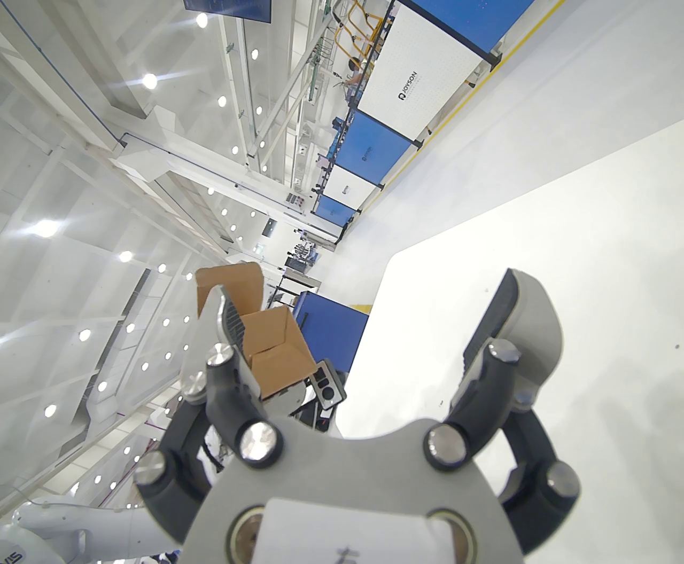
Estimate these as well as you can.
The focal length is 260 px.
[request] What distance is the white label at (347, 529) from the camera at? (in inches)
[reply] 1.7 inches.
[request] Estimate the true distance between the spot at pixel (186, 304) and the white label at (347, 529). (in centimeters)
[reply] 774.9 centimeters.
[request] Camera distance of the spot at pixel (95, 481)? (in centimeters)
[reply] 412.7 centimeters.
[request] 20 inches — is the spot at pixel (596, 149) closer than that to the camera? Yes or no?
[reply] No.
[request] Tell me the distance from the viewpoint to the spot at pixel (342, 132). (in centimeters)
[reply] 421.4 centimeters.
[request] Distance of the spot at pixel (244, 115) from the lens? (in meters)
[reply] 5.140 meters.
